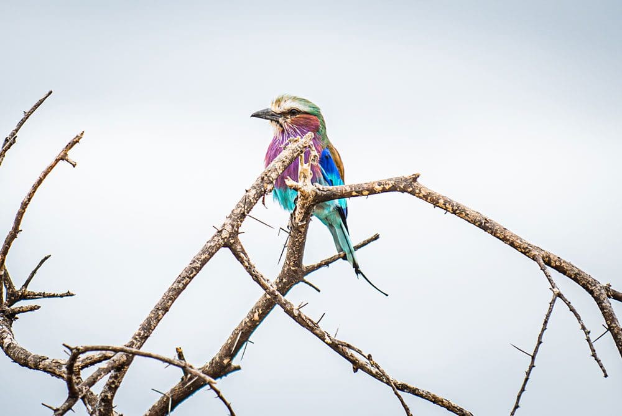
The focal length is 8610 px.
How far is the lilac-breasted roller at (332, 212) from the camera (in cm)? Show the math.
Edges: (308, 100), (372, 286)
Physical span ≈ 23.4 cm
Span in the image = √((372 − 308)² + (286 − 100)²) = 197 px
Depth = focal length × physical span / span in the image = 8610 × 23.4 / 197 = 1022.7 cm
